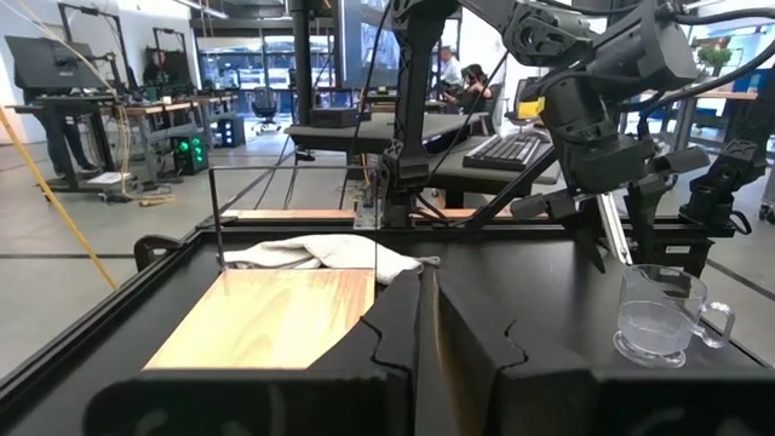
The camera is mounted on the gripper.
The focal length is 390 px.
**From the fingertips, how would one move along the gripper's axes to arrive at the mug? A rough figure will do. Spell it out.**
twenty-six centimetres right, then fifteen centimetres down, then twenty-four centimetres forward

